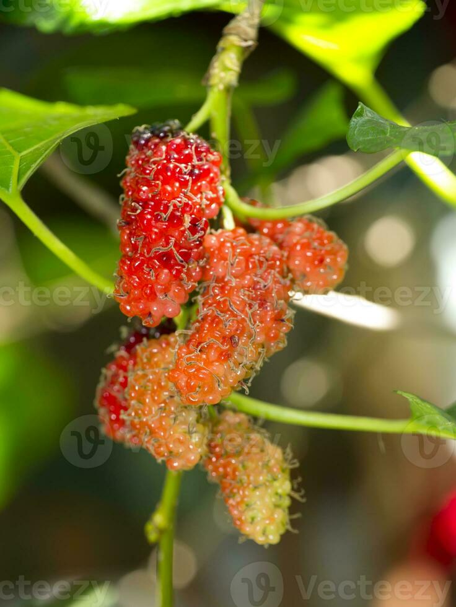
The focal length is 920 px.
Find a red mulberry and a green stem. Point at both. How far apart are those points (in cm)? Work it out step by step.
Red mulberry: pixel (165, 220), depth ≈ 10.7 cm
Green stem: pixel (318, 201), depth ≈ 11.7 cm
Offset in the image plane ≈ 1.9 cm
Depth offset = 11.7 - 10.7 = 1.0 cm
Straight-line distance = sqrt(offset in the image plane^2 + depth offset^2) = sqrt(1.9^2 + 1.0^2) = 2.1 cm
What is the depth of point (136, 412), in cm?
11.7
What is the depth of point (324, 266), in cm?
12.0
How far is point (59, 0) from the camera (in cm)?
13.7
